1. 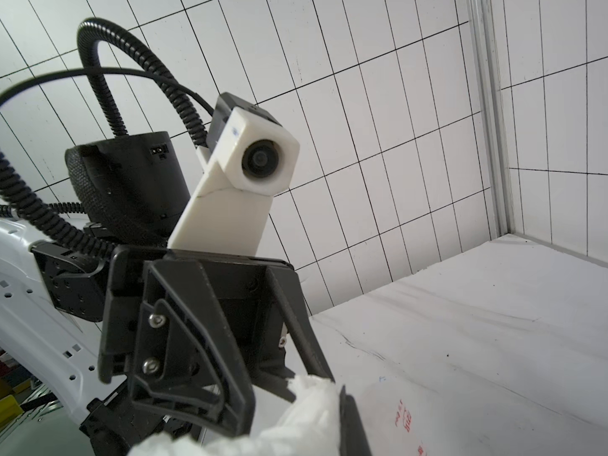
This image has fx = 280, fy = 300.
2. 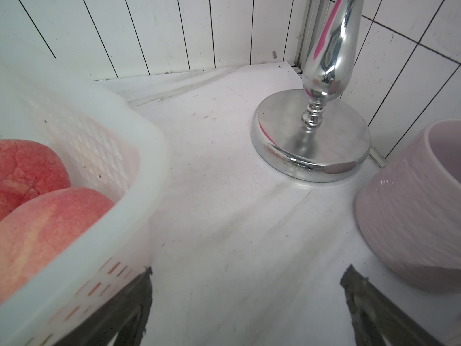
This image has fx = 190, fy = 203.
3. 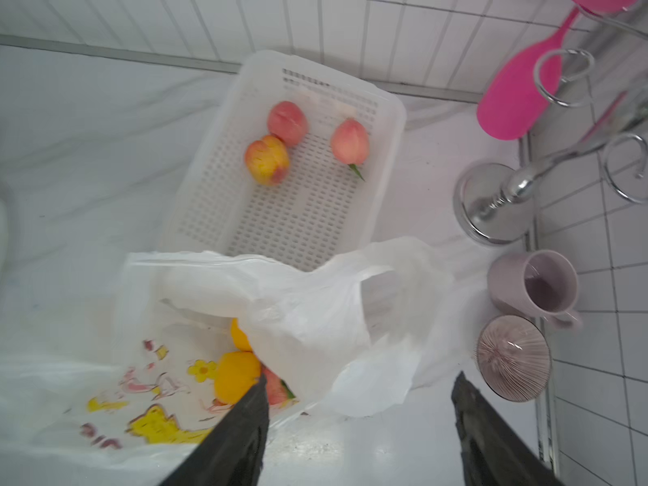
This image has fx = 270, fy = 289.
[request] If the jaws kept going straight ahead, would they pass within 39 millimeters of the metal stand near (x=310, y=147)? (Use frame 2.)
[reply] no
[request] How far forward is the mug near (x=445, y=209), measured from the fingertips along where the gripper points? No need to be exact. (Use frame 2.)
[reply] Something like 31 millimeters.
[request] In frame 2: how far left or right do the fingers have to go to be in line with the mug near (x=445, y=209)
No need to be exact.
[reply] 116 millimeters right, more or less.
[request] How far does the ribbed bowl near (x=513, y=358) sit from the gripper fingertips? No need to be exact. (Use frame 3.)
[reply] 425 millimeters, roughly.
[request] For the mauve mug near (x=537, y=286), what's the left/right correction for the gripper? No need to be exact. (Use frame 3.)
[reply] Should be 284 millimeters right.
